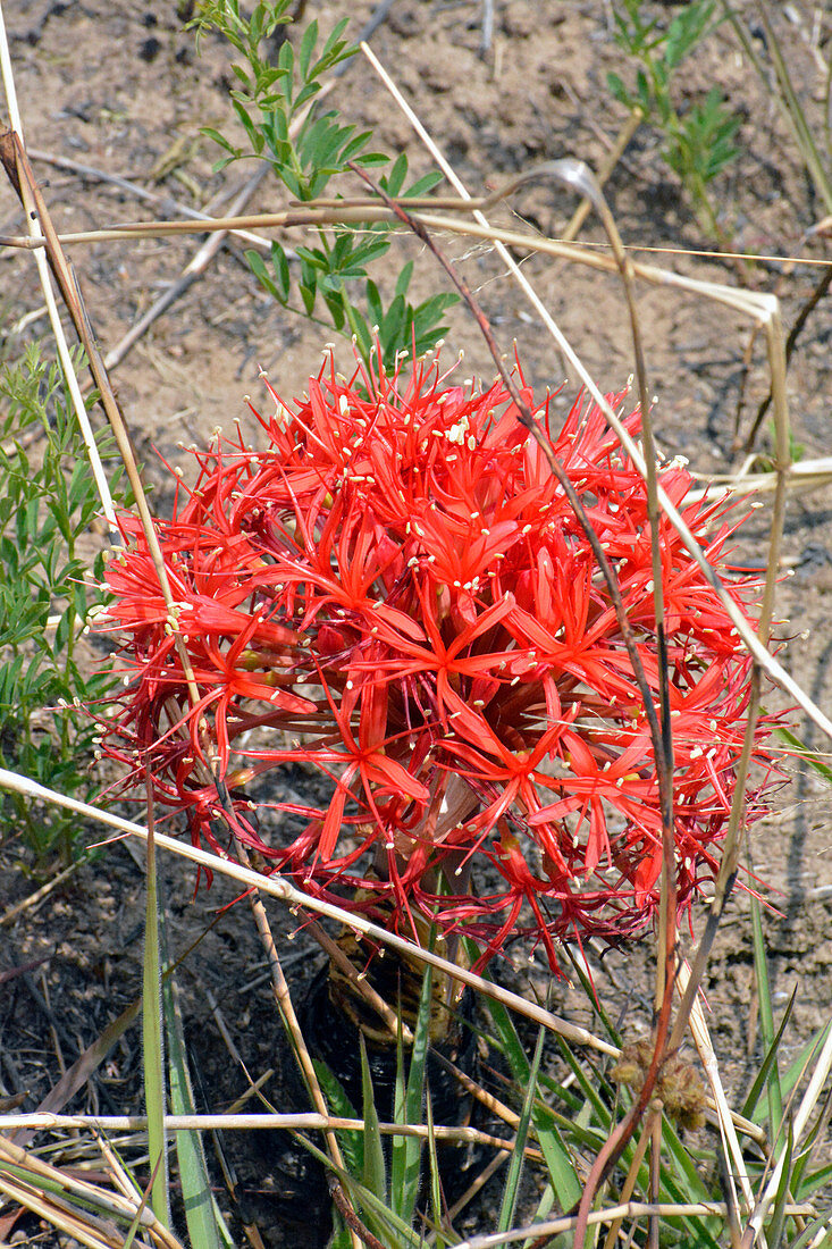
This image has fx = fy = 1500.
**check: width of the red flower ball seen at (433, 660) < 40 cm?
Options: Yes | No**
Yes

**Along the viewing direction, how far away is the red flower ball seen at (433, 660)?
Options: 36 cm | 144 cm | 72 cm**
36 cm

